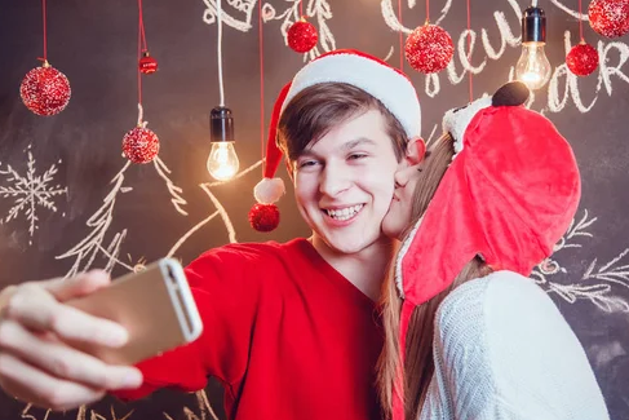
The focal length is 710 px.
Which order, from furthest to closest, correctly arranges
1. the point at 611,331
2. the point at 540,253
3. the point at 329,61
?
the point at 611,331, the point at 329,61, the point at 540,253

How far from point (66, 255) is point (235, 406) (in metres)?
0.91

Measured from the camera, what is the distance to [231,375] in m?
1.17

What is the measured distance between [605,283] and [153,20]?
137cm

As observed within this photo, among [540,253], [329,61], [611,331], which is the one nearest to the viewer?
[540,253]

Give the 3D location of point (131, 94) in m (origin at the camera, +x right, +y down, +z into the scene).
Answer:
(-0.49, -0.31, 1.91)

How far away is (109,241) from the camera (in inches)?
75.1

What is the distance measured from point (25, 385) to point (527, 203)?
0.75 metres

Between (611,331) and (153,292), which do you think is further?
(611,331)

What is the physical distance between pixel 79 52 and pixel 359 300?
1.13 m

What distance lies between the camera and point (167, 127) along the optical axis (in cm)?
190

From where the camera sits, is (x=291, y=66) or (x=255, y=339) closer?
(x=255, y=339)

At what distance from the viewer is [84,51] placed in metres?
1.91

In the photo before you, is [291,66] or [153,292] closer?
[153,292]

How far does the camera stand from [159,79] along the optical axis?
74.8 inches

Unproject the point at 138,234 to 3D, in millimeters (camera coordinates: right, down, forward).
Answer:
(-471, 66, 1909)

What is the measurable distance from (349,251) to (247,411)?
0.32 meters

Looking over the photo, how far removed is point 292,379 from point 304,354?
0.04 m

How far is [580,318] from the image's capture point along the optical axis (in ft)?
5.82

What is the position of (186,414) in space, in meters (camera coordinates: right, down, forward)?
(-0.34, 0.54, 1.86)

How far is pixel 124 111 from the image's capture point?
1.91 metres

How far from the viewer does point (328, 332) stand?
3.95 feet

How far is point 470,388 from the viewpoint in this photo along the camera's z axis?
0.88 meters
